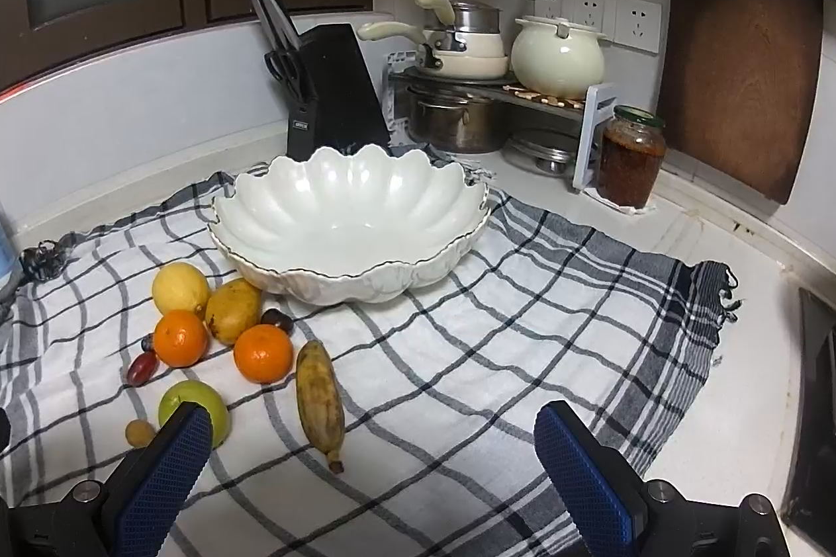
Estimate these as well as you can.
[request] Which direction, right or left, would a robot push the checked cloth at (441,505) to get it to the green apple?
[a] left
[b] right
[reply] [a]
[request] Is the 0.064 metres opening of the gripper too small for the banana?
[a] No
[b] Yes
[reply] [a]
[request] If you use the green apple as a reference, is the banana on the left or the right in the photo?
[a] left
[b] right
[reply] [b]
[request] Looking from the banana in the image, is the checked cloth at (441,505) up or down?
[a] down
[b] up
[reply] [a]
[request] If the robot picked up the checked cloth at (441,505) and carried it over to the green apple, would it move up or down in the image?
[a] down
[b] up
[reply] [b]
